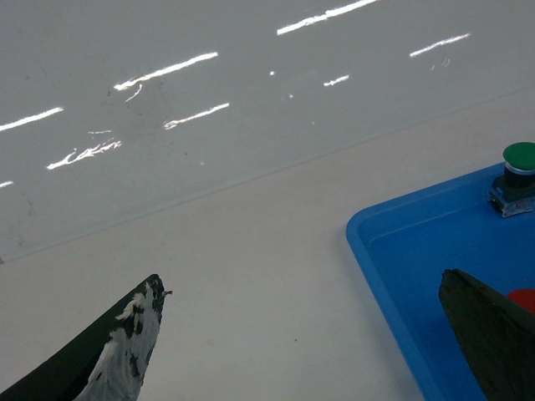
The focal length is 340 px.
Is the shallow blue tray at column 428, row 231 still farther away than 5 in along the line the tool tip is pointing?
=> yes
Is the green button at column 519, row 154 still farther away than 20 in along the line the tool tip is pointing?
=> no
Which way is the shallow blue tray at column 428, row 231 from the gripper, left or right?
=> right
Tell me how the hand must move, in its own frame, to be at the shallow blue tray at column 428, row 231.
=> right by 6.4 in; down by 5.6 in; forward by 9.2 in
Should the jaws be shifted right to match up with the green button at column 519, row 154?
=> yes
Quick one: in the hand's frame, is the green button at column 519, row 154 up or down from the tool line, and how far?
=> down by 1.9 in
